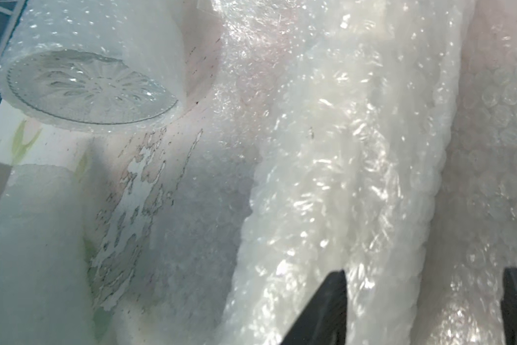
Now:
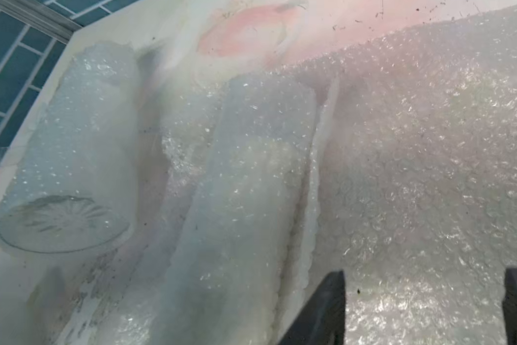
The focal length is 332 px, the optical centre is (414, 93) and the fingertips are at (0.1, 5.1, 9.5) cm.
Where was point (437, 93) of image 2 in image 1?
out of view
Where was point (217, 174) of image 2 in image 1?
[310, 46]
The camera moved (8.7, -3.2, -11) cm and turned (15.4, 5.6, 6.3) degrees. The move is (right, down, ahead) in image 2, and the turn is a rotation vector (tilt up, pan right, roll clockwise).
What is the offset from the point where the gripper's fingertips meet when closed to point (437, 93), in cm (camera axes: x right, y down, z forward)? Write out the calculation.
Match in image 1: out of view, so can't triangulate
Depth ~ 28.3 cm
Right of the camera = (x - centre x) * depth / focal length = (437 - 414) * 28.3 / 332 = 2.0 cm
Down from the camera = (y - centre y) * depth / focal length = (93 - 93) * 28.3 / 332 = 0.0 cm
From the fingertips = (right, down, depth) - fingertips = (2.0, 0.0, 28.3) - (0.1, 5.1, 9.5) = (1.9, -5.1, 18.8) cm
If I closed now, would that point be between the fingertips? no
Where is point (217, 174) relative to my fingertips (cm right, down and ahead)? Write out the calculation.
Match in image 1: (310, 46)
Lens distortion: small
Corrected for the turn = (310, 46) rotated by (-15.4, -5.6, -6.3) degrees = (273, 150)
Parallax in x = 273 - 217 = 56 px
Pixels from centre = 273 - 414 = -141 px
Depth = (focal length * move right - pixels from centre * move ahead) / parallax = (332 * 8.7 - (-141) * (-11)) / 56 = (2888.4 - 1551) / 56 = 1337.4 / 56 = 23.9 cm
Right of the camera ~ -14.2 cm
Down from the camera ~ 5.5 cm
From the fingertips = (right, down, depth) - fingertips = (-14.2, 5.5, 23.9) - (0.1, 5.1, 9.5) = (-14.3, 0.4, 14.4) cm
If I closed now, would that point be between the fingertips? no
